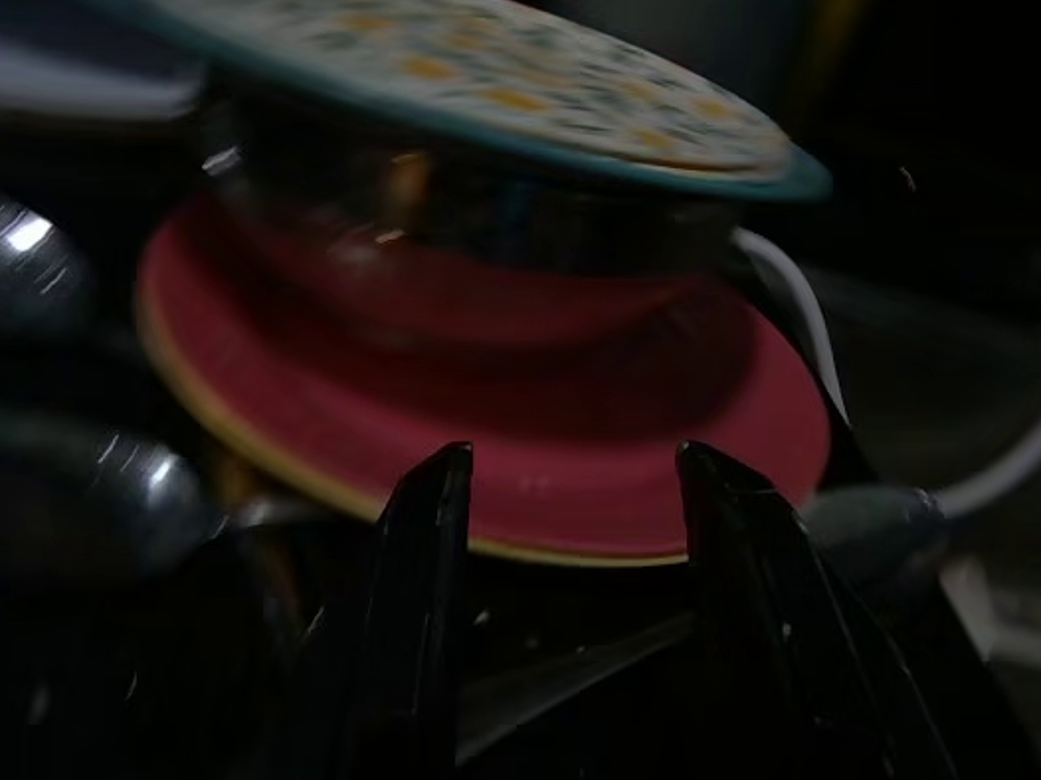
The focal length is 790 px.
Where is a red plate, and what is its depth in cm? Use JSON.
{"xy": [576, 430], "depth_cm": 22.0}
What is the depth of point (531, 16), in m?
0.30
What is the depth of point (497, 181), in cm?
16.8
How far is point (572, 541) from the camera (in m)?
0.17
